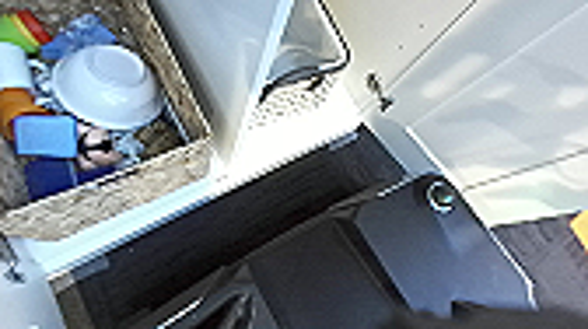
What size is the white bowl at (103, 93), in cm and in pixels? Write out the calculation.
Real size ~ 14.7 cm
Opposite edges: (80, 117), (139, 58)
Size in pixels = sqrt((139 - 80)**2 + (117 - 58)**2) = 83 px
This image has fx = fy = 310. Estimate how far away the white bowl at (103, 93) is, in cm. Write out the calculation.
Distance = focal length * real size / size in pixels = 310 * 14.7 / 83 = 54.9 cm
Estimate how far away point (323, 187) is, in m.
0.843
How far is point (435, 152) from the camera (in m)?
0.735
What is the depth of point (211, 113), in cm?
56.8
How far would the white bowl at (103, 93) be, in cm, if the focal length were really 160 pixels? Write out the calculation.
Distance = focal length * real size / size in pixels = 160 * 14.7 / 83 = 28.3 cm
